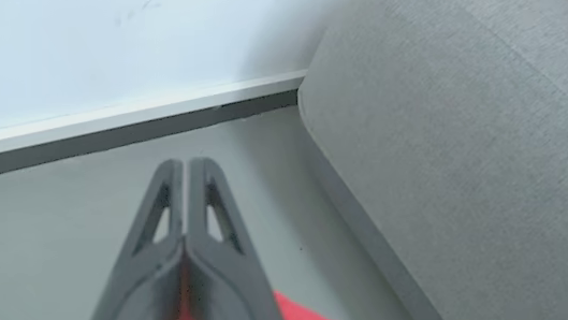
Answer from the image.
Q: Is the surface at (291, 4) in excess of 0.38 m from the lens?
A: yes
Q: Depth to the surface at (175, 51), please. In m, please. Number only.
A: 0.596
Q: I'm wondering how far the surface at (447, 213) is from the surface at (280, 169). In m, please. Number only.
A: 0.265
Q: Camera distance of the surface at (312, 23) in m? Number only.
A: 0.707
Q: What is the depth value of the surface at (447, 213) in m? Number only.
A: 0.496
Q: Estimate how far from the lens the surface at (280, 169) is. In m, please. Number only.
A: 0.714
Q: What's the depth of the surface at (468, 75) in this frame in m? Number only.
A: 0.479
